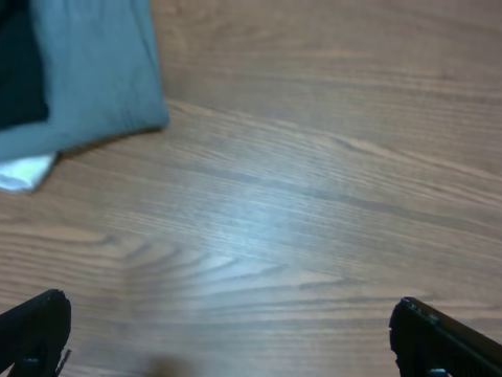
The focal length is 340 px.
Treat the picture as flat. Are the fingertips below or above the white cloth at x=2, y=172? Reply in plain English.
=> The fingertips appear below the white cloth at x=2, y=172 in the picture.
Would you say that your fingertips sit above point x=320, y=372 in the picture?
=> Yes.
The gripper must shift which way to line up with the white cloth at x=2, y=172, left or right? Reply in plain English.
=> Should be left.
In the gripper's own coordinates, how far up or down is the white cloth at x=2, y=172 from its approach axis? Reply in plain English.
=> Move the gripper 5.0 cm down.
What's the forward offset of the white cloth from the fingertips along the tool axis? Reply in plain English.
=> 21.3 cm forward.
